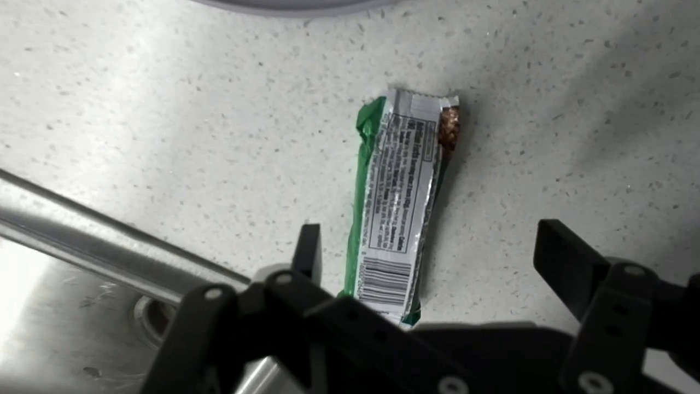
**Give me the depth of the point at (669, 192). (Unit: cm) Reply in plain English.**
Roughly 21 centimeters.

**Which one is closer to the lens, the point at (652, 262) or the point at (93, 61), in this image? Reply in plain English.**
That's the point at (93, 61).

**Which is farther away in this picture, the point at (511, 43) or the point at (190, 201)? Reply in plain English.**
The point at (190, 201) is farther.

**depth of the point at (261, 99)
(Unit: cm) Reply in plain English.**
Maybe 19 centimeters.

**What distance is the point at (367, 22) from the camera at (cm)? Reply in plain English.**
17 centimeters, roughly.

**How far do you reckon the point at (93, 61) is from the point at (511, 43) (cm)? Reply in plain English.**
~19 centimeters

